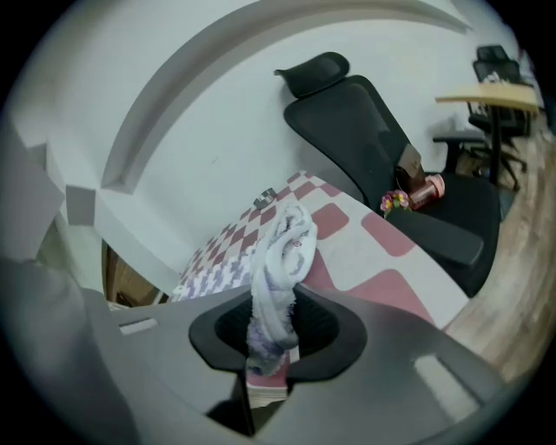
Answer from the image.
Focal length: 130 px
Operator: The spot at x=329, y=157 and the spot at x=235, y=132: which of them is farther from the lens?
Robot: the spot at x=235, y=132
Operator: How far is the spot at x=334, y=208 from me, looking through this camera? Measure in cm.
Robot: 23.1 cm
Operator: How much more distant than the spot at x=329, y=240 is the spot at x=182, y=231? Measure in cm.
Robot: 52.6 cm
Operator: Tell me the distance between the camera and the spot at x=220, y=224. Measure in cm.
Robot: 70.4 cm
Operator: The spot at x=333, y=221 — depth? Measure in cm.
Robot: 21.1 cm
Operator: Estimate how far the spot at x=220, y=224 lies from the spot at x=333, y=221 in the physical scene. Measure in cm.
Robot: 65.3 cm
